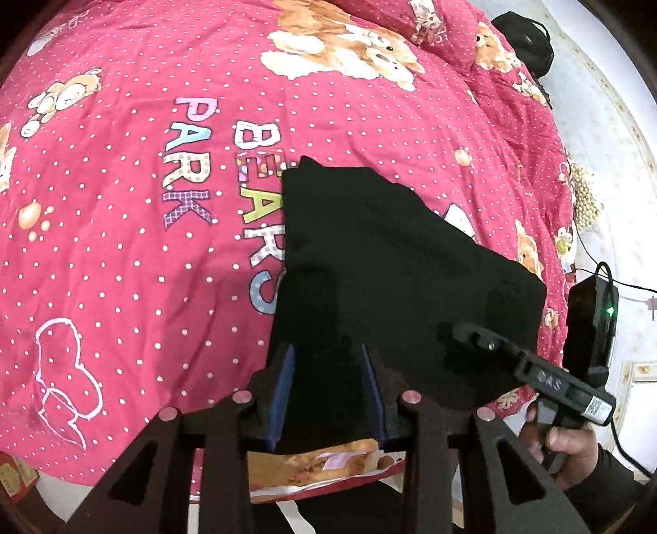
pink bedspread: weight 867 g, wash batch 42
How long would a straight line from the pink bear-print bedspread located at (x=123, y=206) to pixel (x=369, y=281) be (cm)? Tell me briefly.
Just about 18.2 cm.

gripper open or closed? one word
Open

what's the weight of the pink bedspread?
The pink bedspread weighs 867 g.

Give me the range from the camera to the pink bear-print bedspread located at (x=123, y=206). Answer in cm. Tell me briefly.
Roughly 12.0 cm from the viewpoint.

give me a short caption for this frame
A gripper reaches toward a black cloth lying on a pink bear-print bedspread.

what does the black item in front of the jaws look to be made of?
It looks like soft fabric.

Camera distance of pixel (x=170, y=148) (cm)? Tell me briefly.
Depth: 13.3 cm.

